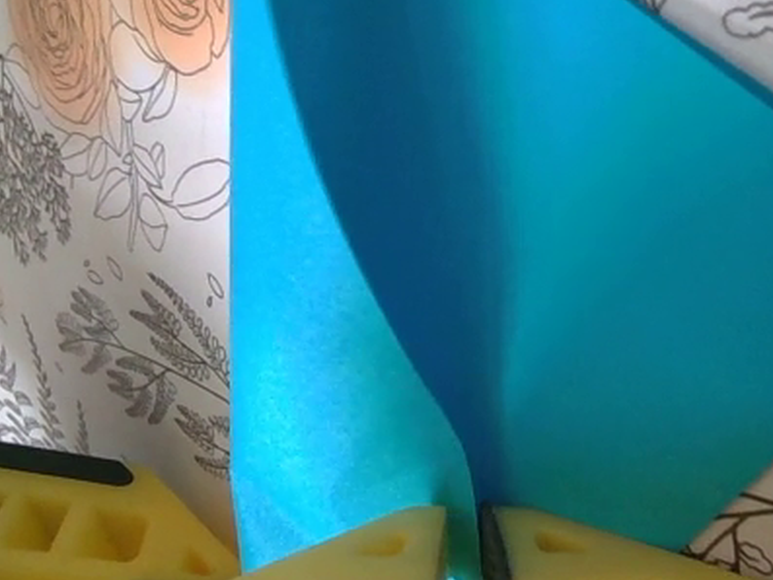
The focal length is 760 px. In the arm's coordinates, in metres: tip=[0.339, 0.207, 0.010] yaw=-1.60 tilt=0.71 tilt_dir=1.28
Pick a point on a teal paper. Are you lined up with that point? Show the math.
Teal paper: at (557, 269)
Going straight down, the gripper lands at: (474, 538)
Error right in the picture: about 0.013 m
Error up in the picture: about 0.037 m
Picture right, in the arm's axes = (cos(yaw), sin(yaw)) = (cos(-1.60), sin(-1.60)) = (-0.029, -1.000)
Picture up, in the arm's axes = (-sin(yaw), cos(yaw)) = (1.000, -0.029)
Move = error right * picture right + error up * picture up = 0.013 * (-0.029, -1.000) + 0.037 * (1.000, -0.029) = (0.037, -0.014) m
Target = tip + move = (0.339, 0.207) + (0.037, -0.014) = (0.376, 0.193) m
Distance to move = sqrt(0.037^2 + (-0.014)^2) = 0.040 m
Lined up (within 0.02 m)? 0.040 >= 0.02, so no
